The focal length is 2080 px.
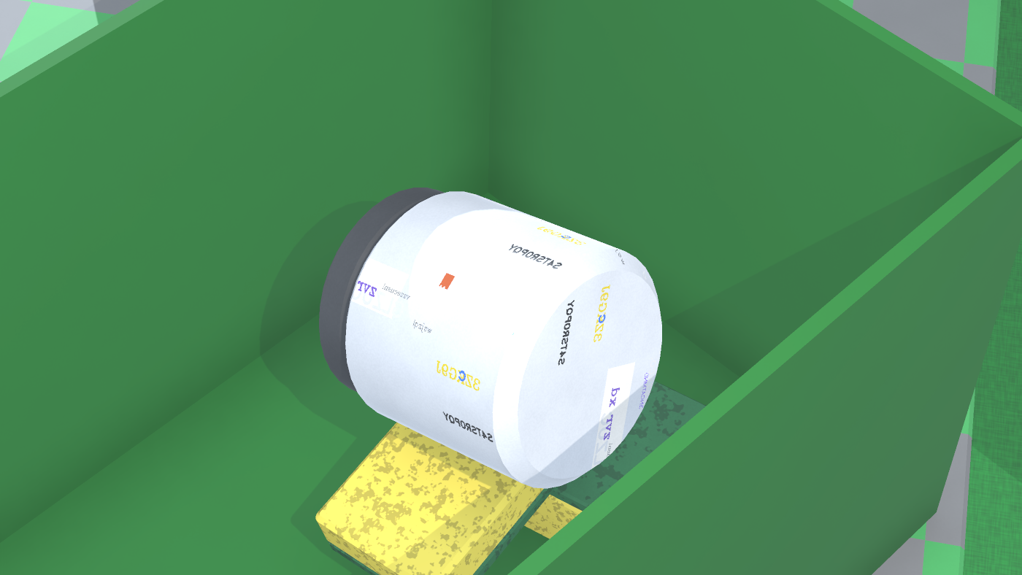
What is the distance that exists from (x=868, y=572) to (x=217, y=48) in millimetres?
327

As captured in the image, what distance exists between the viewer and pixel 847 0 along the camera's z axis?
3.476 ft

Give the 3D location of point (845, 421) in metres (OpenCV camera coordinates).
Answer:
(0.112, 0.045, 0.696)

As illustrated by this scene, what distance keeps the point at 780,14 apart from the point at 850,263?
0.107m

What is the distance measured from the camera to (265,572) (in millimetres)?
824

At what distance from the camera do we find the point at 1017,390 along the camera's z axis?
1.841 meters

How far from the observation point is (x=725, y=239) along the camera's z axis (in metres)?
0.845

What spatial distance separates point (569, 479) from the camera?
0.741 meters

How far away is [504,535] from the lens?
78.7 centimetres

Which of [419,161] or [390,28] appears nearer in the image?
[390,28]

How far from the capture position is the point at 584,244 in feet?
2.373

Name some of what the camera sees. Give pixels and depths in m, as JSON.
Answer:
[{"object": "jar", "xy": [493, 332], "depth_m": 0.703}]

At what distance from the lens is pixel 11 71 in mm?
1012

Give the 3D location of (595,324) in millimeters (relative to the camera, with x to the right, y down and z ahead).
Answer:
(29, 13, 722)

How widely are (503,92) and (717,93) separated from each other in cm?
13.8

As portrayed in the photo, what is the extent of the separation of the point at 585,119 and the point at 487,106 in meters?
0.063

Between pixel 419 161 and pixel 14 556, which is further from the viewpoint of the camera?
pixel 419 161
